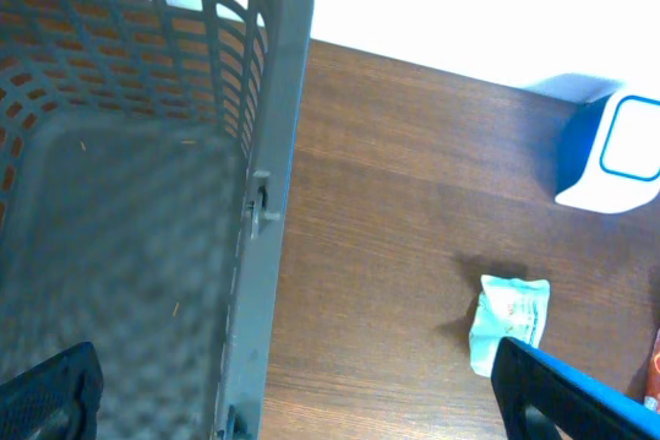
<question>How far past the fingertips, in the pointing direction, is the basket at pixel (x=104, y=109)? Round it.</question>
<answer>15 in.</answer>
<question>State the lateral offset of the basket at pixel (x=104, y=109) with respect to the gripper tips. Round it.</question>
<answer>Left 8 in.</answer>
